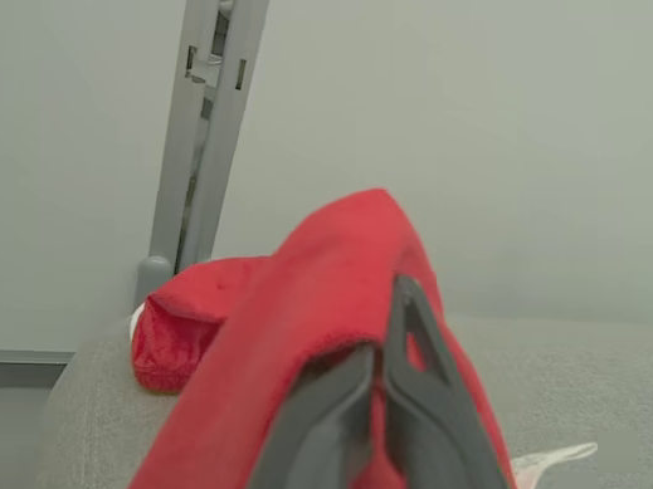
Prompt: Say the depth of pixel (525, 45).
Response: Its depth is about 79.0 centimeters.

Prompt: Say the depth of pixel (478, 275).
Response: Its depth is about 97.4 centimeters.

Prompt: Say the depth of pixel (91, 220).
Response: Its depth is about 76.5 centimeters.

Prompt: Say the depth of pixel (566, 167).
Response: Its depth is about 90.7 centimeters.

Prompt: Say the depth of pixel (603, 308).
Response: Its depth is about 108.4 centimeters.

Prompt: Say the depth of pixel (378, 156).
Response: Its depth is about 82.1 centimeters.

